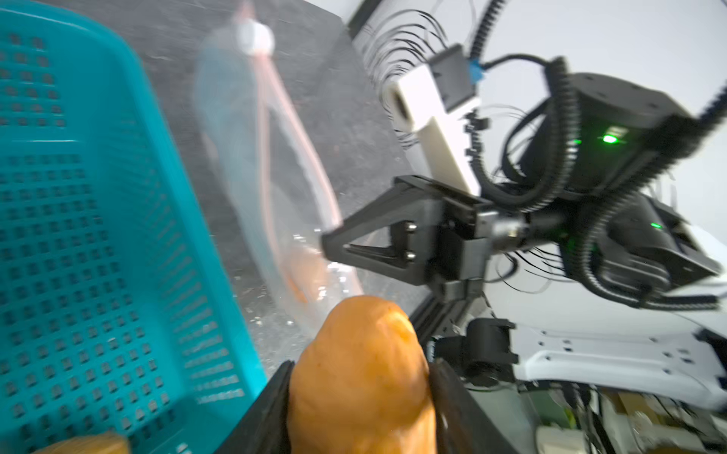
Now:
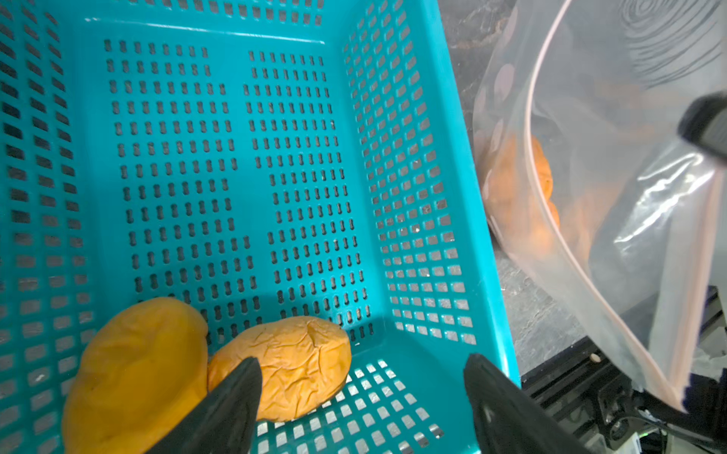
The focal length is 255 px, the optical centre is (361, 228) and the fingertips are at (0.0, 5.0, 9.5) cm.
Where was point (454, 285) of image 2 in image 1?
[221, 351]
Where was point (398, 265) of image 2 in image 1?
[186, 344]
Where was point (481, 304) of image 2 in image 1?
[236, 360]
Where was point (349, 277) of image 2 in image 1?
[135, 372]
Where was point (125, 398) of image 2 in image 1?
out of view
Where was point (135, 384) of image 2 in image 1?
out of view
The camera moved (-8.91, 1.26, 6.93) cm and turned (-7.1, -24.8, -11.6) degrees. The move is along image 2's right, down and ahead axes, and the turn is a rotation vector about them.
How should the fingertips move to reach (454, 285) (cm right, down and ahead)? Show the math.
In image 1: (221, 351)
Lens distortion: small
With the camera's turn undone = (221, 351) rotated by (7.1, 24.8, 11.6) degrees = (331, 286)
Shift in x = 331 - 454 = -123 px
Pixels from centre = 331 - 361 = -30 px
Depth = (focal length · move right - pixels from centre · move ahead) / shift = (255 · (-8.91) - (-30) · 6.93) / (-123) = (-2272.05 - (-207.9)) / (-123) = -2064.15 / (-123) = 16.8 cm
Right of the camera ≈ 6.1 cm
Down from the camera ≈ 3.5 cm
Offset = (right, down, depth) - fingertips = (6.1, 3.5, 16.8) - (0.0, 5.0, 9.5) = (6.1, -1.5, 7.3) cm
Would closing now pinch that exact spot? no
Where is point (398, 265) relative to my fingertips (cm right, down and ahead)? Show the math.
In image 1: (186, 344)
Lens distortion: small
With the camera's turn undone = (186, 344) rotated by (7.1, 24.8, 11.6) degrees = (308, 272)
Shift in x = 308 - 398 = -90 px
Pixels from centre = 308 - 361 = -53 px
Depth = (focal length · move right - pixels from centre · move ahead) / shift = (255 · (-8.91) - (-53) · 6.93) / (-90) = (-2272.05 - (-367.29)) / (-90) = -1904.76 / (-90) = 21.2 cm
Right of the camera ≈ 3.0 cm
Down from the camera ≈ 2.9 cm
Offset = (right, down, depth) - fingertips = (3.0, 2.9, 21.2) - (0.0, 5.0, 9.5) = (3.0, -2.1, 11.7) cm
Would closing now pinch that exact spot? no
